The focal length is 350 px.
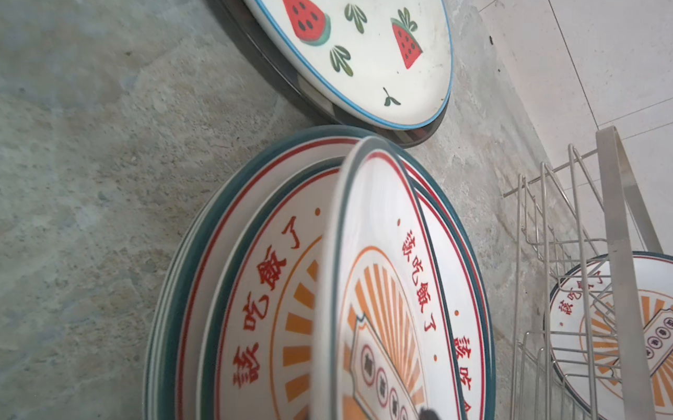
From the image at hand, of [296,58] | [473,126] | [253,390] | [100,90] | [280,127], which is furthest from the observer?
[473,126]

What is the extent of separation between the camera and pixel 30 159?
0.123 meters

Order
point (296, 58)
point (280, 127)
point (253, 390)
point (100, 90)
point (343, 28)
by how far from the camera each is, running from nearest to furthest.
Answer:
point (253, 390) → point (100, 90) → point (296, 58) → point (280, 127) → point (343, 28)

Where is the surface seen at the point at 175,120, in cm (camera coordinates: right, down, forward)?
(-6.6, -3.5, 15.6)

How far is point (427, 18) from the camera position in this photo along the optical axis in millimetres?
288

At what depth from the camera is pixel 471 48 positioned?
406mm

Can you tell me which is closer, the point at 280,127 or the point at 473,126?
the point at 280,127

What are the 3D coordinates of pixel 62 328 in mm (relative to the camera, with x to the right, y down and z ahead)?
(-84, 35, 117)

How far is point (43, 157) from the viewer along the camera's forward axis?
0.125 metres

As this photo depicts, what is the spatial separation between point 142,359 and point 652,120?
0.661 m

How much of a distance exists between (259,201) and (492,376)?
0.184 metres

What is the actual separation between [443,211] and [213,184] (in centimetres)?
13.3

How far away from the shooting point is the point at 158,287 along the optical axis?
0.136m

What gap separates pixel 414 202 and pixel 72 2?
16.4cm

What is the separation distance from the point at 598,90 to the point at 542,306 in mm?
324

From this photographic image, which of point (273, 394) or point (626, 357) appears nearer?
point (273, 394)

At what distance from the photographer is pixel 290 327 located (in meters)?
0.137

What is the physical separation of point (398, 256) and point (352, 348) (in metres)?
0.072

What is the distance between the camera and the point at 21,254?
0.116 metres

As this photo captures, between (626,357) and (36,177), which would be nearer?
(36,177)

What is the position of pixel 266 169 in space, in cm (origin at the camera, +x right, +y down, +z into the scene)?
(-2.6, -1.4, 13.6)

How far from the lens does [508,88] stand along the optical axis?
1.540ft

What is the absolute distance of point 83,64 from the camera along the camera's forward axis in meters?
0.139
